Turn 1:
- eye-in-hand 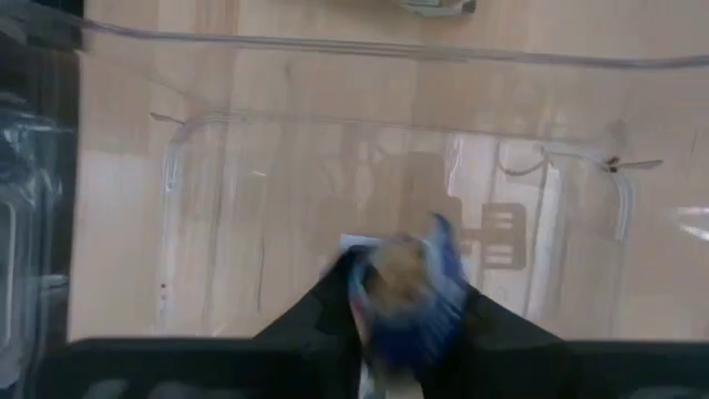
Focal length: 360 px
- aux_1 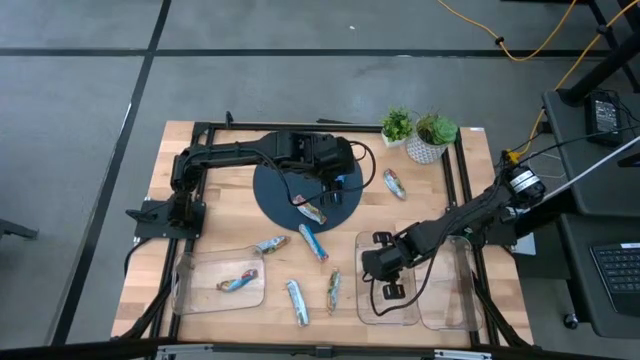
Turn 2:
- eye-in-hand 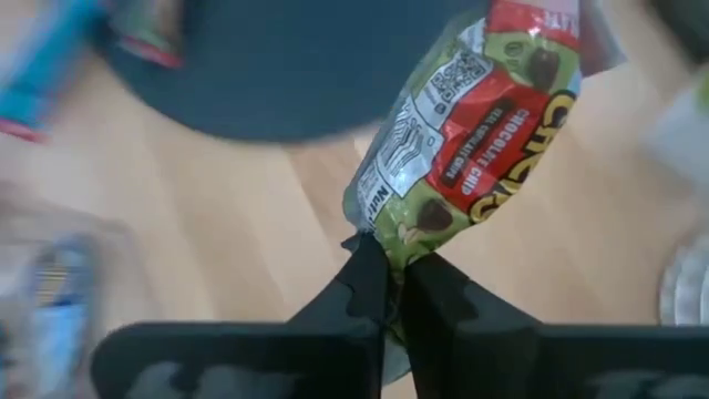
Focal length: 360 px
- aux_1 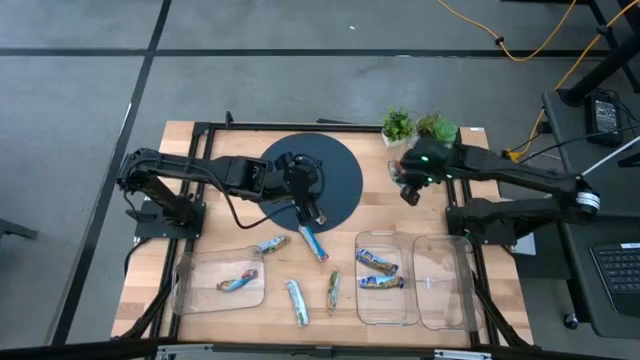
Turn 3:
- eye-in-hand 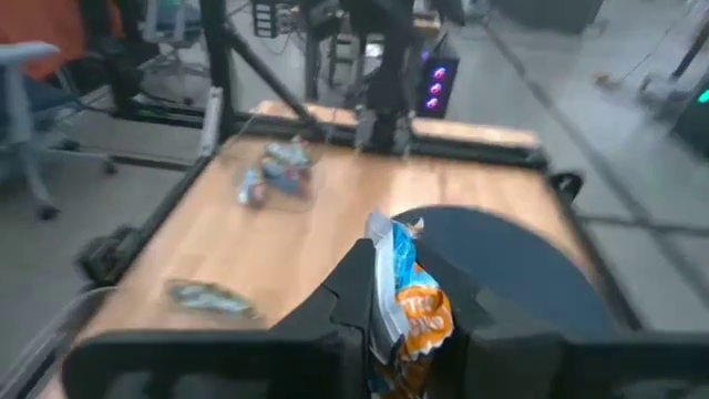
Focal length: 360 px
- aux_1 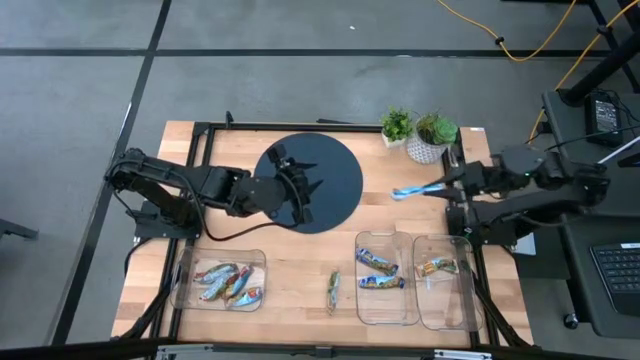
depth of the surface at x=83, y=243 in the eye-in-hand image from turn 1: 21 cm
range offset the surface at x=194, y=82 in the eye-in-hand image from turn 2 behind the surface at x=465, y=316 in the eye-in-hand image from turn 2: 22 cm
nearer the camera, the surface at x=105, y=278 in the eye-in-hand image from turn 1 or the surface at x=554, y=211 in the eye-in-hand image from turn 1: The surface at x=554, y=211 in the eye-in-hand image from turn 1
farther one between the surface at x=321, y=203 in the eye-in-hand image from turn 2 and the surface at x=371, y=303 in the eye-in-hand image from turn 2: The surface at x=321, y=203 in the eye-in-hand image from turn 2
